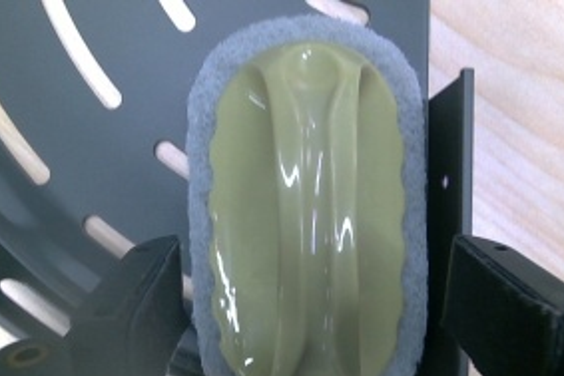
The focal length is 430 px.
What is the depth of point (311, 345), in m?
0.135
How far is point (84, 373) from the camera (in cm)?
6.8
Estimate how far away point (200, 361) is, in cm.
17.1
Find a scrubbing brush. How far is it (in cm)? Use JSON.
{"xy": [303, 138], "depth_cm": 11.7}
